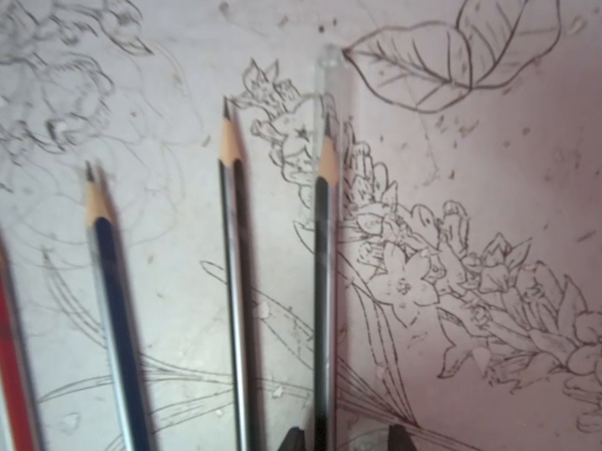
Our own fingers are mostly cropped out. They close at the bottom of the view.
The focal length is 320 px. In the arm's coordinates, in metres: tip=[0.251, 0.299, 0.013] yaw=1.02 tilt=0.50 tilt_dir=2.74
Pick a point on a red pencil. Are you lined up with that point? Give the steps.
Red pencil: at (8, 341)
Where the gripper would land: (347, 440)
Offset right in the image ≈ -0.114 m
Offset up in the image ≈ 0.026 m
Image right, in the arm's axes = (cos(yaw), sin(yaw)) = (cos(1.02), sin(1.02)) = (0.523, 0.852)
Image up, in the arm's axes = (-sin(yaw), cos(yaw)) = (-0.852, 0.523)
Move = offset right × image right + offset up × image up = -0.114 × (0.523, 0.852) + 0.026 × (-0.852, 0.523) = (-0.082, -0.084) m
New position = tip + move = (0.251, 0.299) + (-0.082, -0.084) = (0.169, 0.215) m
Length of the move = √((-0.082)² + (-0.084)²) = 0.117 m
Lined up (within 0.02 m)? 0.117 ≥ 0.02, so no
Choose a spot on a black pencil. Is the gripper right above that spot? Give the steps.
Black pencil: at (238, 307)
Where the gripper would land: (347, 440)
Offset right in the image ≈ -0.035 m
Offset up in the image ≈ 0.038 m
Image right, in the arm's axes = (cos(yaw), sin(yaw)) = (cos(1.02), sin(1.02)) = (0.523, 0.852)
Image up, in the arm's axes = (-sin(yaw), cos(yaw)) = (-0.852, 0.523)
Move = offset right × image right + offset up × image up = -0.035 × (0.523, 0.852) + 0.038 × (-0.852, 0.523) = (-0.051, -0.010) m
New position = tip + move = (0.251, 0.299) + (-0.051, -0.010) = (0.200, 0.289) m
Length of the move = √((-0.051)² + (-0.010)²) = 0.052 m
Lined up (within 0.02 m)? 0.052 ≥ 0.02, so no
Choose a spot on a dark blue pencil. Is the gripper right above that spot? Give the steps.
Dark blue pencil: at (123, 341)
Where the gripper would land: (347, 440)
Offset right in the image ≈ -0.073 m
Offset up in the image ≈ 0.027 m
Image right, in the arm's axes = (cos(yaw), sin(yaw)) = (cos(1.02), sin(1.02)) = (0.523, 0.852)
Image up, in the arm's axes = (-sin(yaw), cos(yaw)) = (-0.852, 0.523)
Move = offset right × image right + offset up × image up = -0.073 × (0.523, 0.852) + 0.027 × (-0.852, 0.523) = (-0.061, -0.048) m
New position = tip + move = (0.251, 0.299) + (-0.061, -0.048) = (0.190, 0.251) m
Length of the move = √((-0.061)² + (-0.048)²) = 0.078 m
Lined up (within 0.02 m)? 0.078 ≥ 0.02, so no
